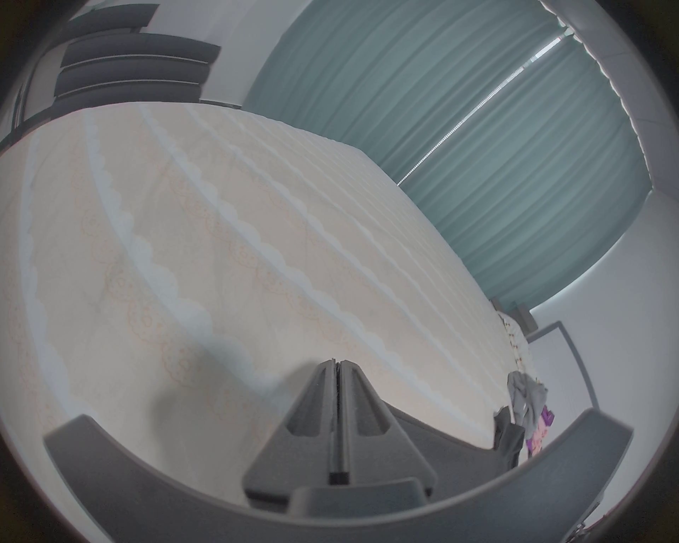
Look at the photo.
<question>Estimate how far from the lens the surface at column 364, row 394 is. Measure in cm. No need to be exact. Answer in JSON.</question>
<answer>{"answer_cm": 6}</answer>
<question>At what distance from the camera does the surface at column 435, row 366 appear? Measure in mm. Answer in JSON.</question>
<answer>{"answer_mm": 202}</answer>
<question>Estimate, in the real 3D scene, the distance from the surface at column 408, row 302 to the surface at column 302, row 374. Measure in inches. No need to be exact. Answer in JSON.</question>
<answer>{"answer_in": 7}</answer>
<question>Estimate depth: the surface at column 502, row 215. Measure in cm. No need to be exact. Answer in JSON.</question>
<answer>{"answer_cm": 106}</answer>
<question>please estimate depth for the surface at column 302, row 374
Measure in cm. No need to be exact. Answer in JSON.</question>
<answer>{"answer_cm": 11}</answer>
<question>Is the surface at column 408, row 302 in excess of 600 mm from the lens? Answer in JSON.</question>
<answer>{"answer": false}</answer>
